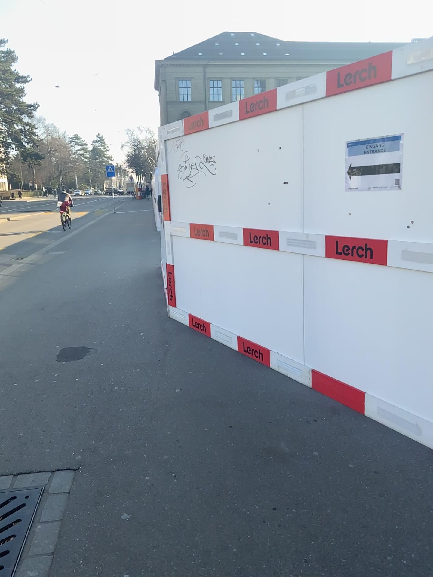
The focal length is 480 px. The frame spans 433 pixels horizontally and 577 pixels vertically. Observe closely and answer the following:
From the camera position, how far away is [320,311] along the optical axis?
3348mm

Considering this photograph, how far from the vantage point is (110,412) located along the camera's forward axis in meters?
3.23

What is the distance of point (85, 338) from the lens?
189 inches

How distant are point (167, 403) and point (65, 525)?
1221 mm

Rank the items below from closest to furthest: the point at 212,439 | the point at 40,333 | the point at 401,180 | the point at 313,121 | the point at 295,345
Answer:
the point at 401,180, the point at 212,439, the point at 313,121, the point at 295,345, the point at 40,333

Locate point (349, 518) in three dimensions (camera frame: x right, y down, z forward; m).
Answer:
(0.59, 1.04, 2.11)

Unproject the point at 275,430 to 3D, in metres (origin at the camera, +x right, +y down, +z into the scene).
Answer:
(0.36, 0.90, 2.90)

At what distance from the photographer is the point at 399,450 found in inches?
103

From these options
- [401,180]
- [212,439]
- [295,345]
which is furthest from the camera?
[295,345]

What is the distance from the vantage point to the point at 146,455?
270 cm

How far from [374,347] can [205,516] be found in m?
1.44

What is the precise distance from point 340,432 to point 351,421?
0.53ft

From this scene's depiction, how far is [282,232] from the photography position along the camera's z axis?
3.58m

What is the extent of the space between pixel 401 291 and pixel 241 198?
171 centimetres

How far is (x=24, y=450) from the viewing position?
282 cm

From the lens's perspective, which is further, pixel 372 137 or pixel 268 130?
pixel 268 130

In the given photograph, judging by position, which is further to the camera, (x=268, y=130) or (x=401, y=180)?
(x=268, y=130)

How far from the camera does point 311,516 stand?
2137 mm

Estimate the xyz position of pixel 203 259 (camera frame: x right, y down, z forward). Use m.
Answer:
(-0.13, -0.23, 4.81)

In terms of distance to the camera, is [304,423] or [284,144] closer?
[304,423]

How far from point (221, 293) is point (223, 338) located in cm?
44

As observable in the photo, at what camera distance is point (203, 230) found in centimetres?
466

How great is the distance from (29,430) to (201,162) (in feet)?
9.20
